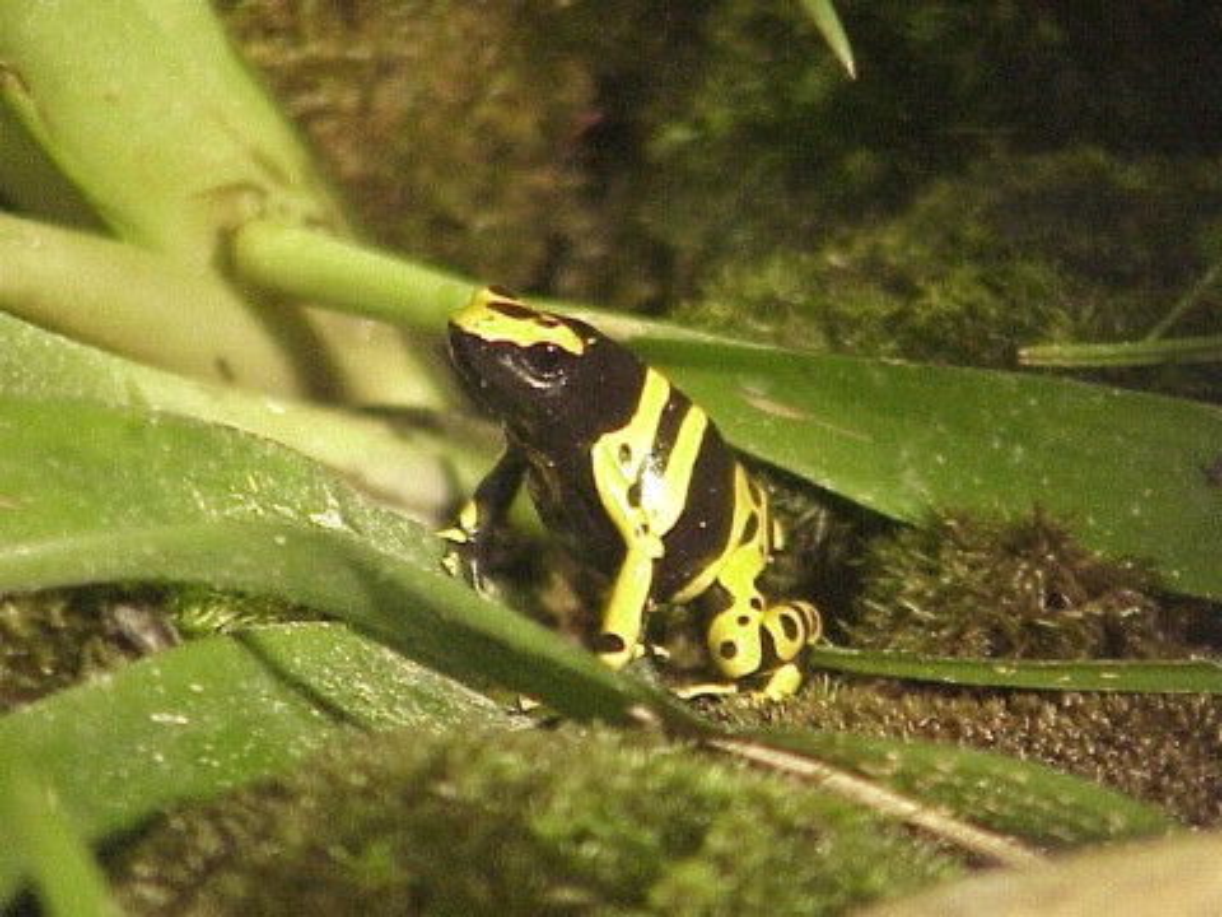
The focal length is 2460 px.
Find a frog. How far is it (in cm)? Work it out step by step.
Pixel: (625, 492)
Edges: (462, 309), (798, 686)
Size in the image = sqrt((798 - 462)^2 + (686 - 309)^2) = 505 px
True size: about 3.3 cm
Depth = focal length * true size / size in the image = 2460 * 3.3 / 505 = 16.1 cm
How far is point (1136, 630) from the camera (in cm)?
14.9
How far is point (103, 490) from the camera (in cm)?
13.2
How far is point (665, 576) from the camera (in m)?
0.17
